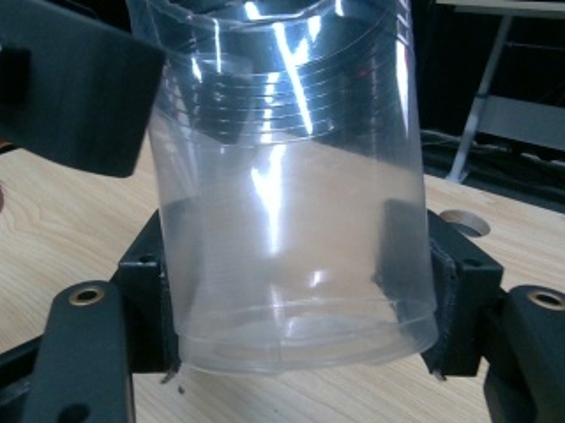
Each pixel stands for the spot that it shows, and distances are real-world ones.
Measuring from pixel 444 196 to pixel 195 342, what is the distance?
445 millimetres

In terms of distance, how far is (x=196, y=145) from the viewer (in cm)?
6.6

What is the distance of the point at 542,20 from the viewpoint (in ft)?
4.520

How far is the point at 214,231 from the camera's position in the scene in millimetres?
66

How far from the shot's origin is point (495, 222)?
420 mm

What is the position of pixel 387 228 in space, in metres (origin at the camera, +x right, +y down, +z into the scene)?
(0.019, 0.003, 0.071)

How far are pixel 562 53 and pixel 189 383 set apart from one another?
5.629ft

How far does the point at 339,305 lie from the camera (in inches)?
2.61

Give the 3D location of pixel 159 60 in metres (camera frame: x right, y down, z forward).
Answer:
(-0.019, -0.024, 0.059)

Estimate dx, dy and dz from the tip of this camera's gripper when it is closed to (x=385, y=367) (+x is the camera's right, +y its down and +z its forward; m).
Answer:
(0.070, 0.100, 0.153)

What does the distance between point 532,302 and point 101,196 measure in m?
0.437

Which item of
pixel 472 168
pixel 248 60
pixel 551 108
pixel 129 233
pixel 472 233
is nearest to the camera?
pixel 248 60

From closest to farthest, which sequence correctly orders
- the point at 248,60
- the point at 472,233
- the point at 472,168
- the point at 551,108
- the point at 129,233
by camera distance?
the point at 248,60
the point at 129,233
the point at 472,233
the point at 551,108
the point at 472,168

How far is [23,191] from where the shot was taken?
426 millimetres

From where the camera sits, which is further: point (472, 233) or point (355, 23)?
point (472, 233)

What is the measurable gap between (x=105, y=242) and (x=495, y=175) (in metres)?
1.839

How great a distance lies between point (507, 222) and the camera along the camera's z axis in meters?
0.421

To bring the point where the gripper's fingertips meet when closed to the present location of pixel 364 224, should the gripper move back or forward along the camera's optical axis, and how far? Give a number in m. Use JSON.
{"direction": "back", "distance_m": 0.043}

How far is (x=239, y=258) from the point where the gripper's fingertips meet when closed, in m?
0.047

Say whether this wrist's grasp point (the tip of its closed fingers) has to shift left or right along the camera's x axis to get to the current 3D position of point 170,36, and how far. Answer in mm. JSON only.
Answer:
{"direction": "left", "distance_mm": 19}

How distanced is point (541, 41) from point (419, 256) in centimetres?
171.6

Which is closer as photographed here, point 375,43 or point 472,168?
point 375,43

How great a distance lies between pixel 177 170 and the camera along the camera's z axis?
0.221ft

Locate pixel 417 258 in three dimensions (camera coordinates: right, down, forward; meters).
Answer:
(0.025, 0.009, 0.073)

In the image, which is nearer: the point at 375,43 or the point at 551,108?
the point at 375,43

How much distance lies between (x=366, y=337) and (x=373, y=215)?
0.021m

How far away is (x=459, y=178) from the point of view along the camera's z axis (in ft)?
5.623
